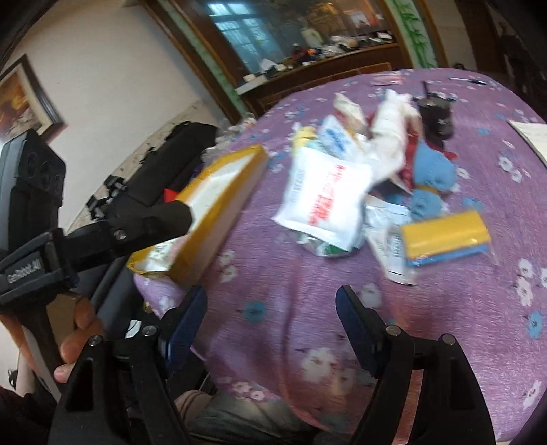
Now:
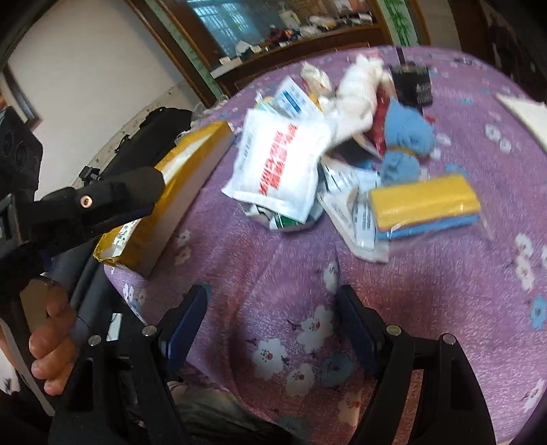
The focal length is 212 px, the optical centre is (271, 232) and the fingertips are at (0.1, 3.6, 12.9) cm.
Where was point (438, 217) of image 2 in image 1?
[455, 248]
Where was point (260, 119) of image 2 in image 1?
[311, 158]
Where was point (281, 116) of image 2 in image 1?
[329, 155]
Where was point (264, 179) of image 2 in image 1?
[314, 212]
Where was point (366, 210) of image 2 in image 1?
[398, 240]
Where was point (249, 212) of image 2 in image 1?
[301, 241]
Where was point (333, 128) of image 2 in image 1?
[374, 170]
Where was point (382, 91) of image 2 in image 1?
[411, 127]
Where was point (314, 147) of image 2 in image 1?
[358, 186]
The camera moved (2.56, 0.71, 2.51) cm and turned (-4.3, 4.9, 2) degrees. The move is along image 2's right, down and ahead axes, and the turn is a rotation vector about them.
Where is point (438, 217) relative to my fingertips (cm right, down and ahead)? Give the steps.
Match in image 1: (455, 248)
Lens distortion: too large to triangulate
Depth ≈ 9.6 cm
Right of the camera ≈ 9.9 cm
Down from the camera ≈ -0.9 cm
From the fingertips = (right, down, depth) − fingertips = (9.9, -0.9, 9.6) − (0.1, 3.6, 12.9) = (9.8, -4.5, -3.3) cm
Between the fingers? no
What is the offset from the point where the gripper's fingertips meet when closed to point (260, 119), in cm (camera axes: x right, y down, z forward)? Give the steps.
Match in image 1: (311, 158)
Lens distortion: too large to triangulate
Depth ≈ 15.0 cm
Right of the camera ≈ -0.8 cm
Down from the camera ≈ -8.9 cm
From the fingertips = (right, down, depth) − fingertips = (-0.8, -8.9, 15.0) − (0.1, 3.6, 12.9) = (-0.9, -12.5, 2.1) cm
Between the fingers? no
